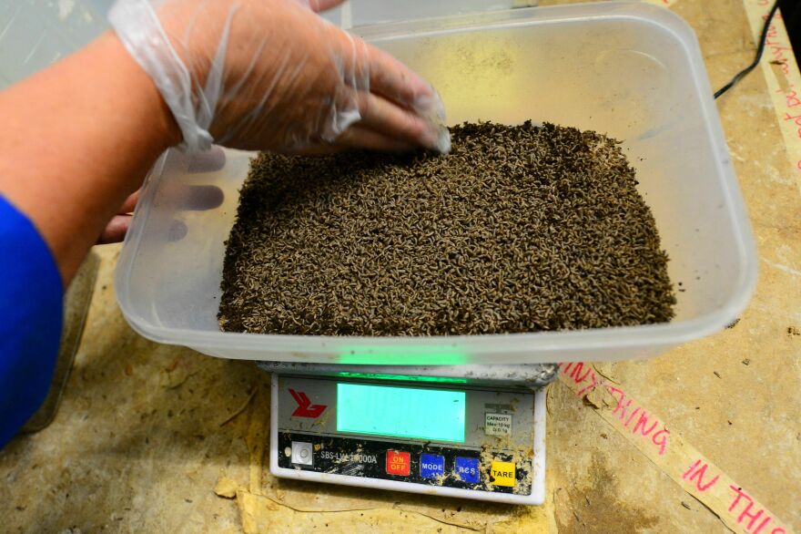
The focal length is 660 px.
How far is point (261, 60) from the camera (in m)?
0.381
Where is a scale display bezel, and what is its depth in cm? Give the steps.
Pixel: (398, 442)
Endpoints: (272, 431), (542, 467)
Apparent size = √((542 − 272)² + (467 − 431)²) = 272 px
Actual size ≈ 17.8 cm
Distance = focal length × actual size ÷ apparent size = 660 × 17.8 ÷ 272 = 43.2 cm
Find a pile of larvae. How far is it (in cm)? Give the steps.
Pixel: (447, 239)
Endpoints: (228, 250), (654, 228)
Apparent size = √((654 − 228)² + (250 − 228)²) = 427 px
Actual size ≈ 29.1 cm
Distance = focal length × actual size ÷ apparent size = 660 × 29.1 ÷ 427 = 45.0 cm
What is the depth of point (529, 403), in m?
0.420
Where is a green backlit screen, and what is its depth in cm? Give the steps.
Pixel: (400, 412)
Endpoints: (337, 405), (463, 417)
Apparent size = √((463 − 337)² + (417 − 405)²) = 127 px
Actual size ≈ 8.3 cm
Distance = focal length × actual size ÷ apparent size = 660 × 8.3 ÷ 127 = 43.1 cm
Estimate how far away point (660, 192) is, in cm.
44.8
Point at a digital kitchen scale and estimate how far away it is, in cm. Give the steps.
Pixel: (412, 427)
Endpoints: (273, 419), (543, 436)
Apparent size = √((543 − 273)² + (436 − 419)²) = 271 px
Actual size ≈ 17.6 cm
Distance = focal length × actual size ÷ apparent size = 660 × 17.6 ÷ 271 = 42.9 cm
